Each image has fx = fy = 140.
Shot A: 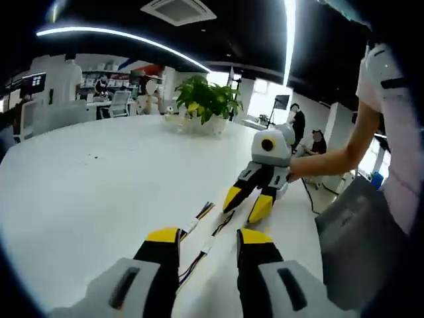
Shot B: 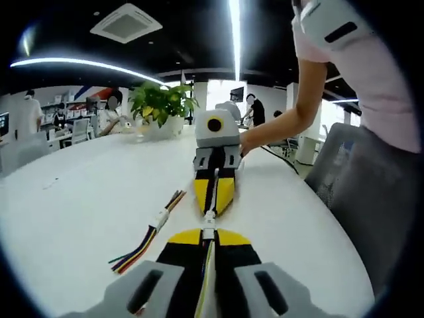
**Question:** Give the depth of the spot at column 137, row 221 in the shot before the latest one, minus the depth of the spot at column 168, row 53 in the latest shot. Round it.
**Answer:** -273 cm

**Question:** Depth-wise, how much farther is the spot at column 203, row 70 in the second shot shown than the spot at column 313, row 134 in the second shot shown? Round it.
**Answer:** 65 cm

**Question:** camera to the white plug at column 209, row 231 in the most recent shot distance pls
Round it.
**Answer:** 12 cm

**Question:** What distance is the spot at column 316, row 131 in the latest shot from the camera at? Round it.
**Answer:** 364 cm

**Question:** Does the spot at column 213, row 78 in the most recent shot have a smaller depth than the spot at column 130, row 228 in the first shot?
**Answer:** no

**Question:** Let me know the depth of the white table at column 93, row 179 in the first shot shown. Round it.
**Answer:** 23 cm

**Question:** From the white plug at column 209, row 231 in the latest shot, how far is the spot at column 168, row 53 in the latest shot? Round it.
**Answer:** 447 cm

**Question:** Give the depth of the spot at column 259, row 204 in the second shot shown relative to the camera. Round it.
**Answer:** 20 cm

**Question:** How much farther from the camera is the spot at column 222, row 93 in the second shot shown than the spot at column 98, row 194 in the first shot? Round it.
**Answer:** 496 cm

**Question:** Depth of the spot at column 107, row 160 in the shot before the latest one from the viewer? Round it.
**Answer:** 31 cm

